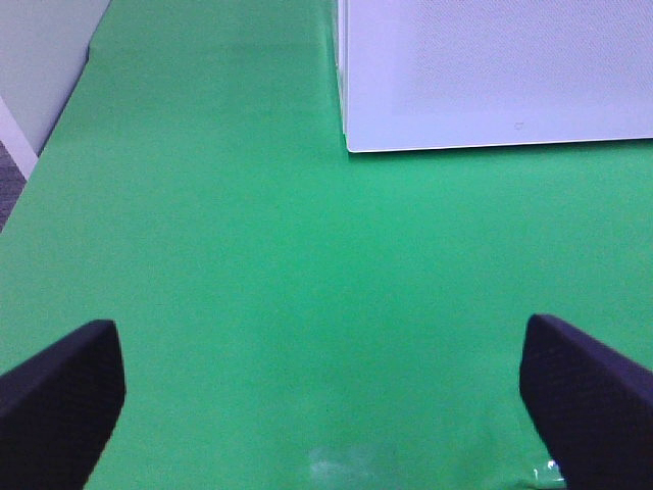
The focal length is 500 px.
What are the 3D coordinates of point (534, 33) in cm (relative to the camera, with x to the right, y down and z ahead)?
(18.7, -16.9, 45.4)

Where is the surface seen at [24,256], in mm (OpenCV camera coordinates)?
(-286, 32, 485)

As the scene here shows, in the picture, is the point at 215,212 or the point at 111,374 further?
the point at 215,212

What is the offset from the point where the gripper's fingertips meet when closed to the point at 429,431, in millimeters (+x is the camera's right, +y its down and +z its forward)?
(72, 113, 231)

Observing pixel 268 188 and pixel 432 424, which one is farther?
pixel 268 188

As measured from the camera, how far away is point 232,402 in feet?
1.224

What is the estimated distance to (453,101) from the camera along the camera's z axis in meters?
0.502

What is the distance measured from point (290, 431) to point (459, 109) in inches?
13.45

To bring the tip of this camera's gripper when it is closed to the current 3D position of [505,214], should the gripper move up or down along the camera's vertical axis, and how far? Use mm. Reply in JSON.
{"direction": "up", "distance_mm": 39}

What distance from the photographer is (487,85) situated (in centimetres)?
49.0

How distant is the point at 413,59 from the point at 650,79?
23.5 centimetres

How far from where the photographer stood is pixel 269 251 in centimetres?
47.2

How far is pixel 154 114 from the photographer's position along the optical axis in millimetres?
634

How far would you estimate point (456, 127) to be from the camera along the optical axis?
0.524m

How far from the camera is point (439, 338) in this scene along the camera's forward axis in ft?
1.312

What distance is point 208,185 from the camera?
54.0 cm

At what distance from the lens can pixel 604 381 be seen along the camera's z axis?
0.091m

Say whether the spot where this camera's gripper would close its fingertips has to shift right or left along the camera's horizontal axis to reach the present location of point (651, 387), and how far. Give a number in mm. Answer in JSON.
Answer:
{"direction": "right", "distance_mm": 56}

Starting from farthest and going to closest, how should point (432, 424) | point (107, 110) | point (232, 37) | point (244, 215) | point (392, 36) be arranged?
point (232, 37) > point (107, 110) > point (244, 215) > point (392, 36) > point (432, 424)

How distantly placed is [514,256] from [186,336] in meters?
0.292

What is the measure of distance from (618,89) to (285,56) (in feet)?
1.375

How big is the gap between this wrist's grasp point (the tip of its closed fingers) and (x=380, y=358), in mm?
283

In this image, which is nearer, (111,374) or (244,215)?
(111,374)

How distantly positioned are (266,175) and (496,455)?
1.123 feet

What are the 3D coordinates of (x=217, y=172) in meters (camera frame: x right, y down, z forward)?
(-0.117, -0.056, 0.553)

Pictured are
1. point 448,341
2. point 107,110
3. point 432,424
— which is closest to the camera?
point 432,424

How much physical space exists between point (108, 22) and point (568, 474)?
89.5 cm
